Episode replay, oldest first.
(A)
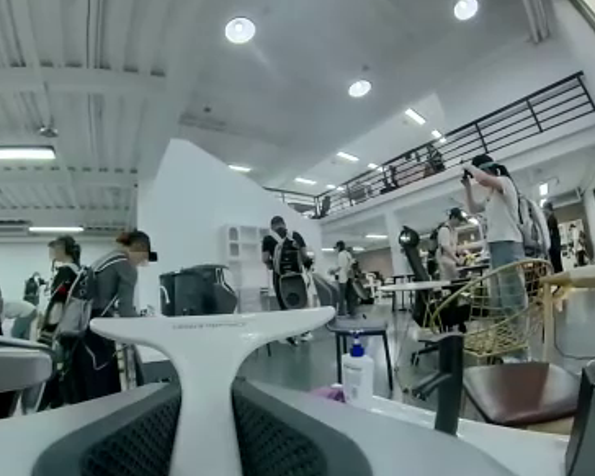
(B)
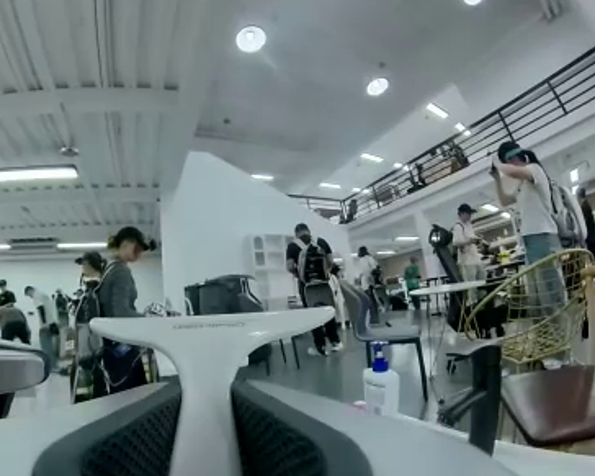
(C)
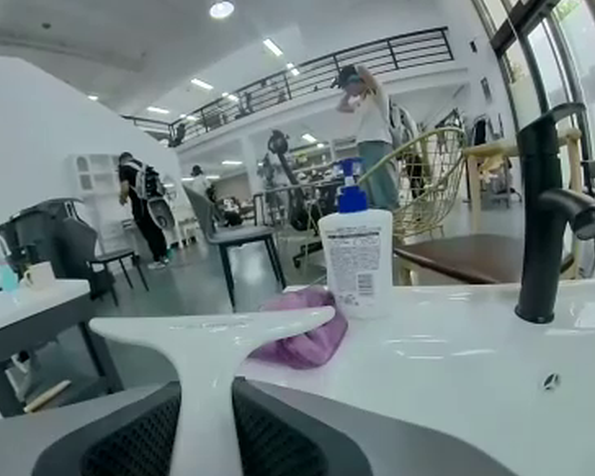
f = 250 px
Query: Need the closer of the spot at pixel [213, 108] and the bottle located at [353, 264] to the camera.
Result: The bottle located at [353, 264]
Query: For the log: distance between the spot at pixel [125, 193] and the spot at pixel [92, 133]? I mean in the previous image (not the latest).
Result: 1.3m
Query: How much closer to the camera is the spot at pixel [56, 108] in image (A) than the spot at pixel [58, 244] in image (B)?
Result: 2.0m
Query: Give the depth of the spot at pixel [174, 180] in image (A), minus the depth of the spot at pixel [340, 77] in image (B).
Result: -2.1m
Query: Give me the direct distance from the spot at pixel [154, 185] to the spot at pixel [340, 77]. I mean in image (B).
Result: 4.8m
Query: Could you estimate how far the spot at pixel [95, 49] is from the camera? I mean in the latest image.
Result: 3.8m
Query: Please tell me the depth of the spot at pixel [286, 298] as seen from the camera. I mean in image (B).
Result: 4.1m
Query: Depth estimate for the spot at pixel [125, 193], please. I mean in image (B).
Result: 3.0m
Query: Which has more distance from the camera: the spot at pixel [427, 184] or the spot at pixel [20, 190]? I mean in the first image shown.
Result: The spot at pixel [427, 184]
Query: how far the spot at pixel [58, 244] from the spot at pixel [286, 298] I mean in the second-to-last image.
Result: 4.8m
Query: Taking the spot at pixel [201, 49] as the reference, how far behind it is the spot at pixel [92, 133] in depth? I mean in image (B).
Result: 0.5m
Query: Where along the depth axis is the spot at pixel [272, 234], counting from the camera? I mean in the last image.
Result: 1.4m
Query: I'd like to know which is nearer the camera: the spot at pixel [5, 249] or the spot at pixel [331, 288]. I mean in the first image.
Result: The spot at pixel [331, 288]
